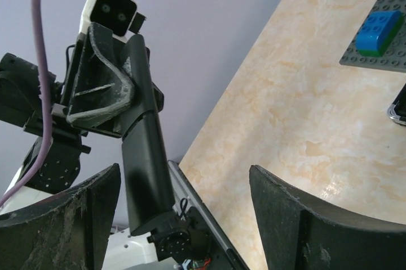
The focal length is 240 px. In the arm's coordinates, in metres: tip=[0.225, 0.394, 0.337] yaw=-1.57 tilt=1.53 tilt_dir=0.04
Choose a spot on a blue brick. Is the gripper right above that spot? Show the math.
Blue brick: pixel (380, 26)
Going straight down, the gripper lands at: (184, 170)
Offset right in the image ~ 0.150 m
Offset up in the image ~ 0.278 m
Image right, in the arm's axes = (cos(yaw), sin(yaw)) = (cos(-1.57), sin(-1.57)) = (0.001, -1.000)
Image up, in the arm's axes = (-sin(yaw), cos(yaw)) = (1.000, 0.001)
Move = offset right * image right + offset up * image up = 0.150 * (0.001, -1.000) + 0.278 * (1.000, 0.001) = (0.278, -0.150) m
Goal = tip + move = (0.225, 0.394) + (0.278, -0.150) = (0.503, 0.244) m
Length of the move = sqrt(0.278**2 + (-0.150)**2) = 0.316 m
Lined up (within 0.02 m)? 0.316 >= 0.02, so no
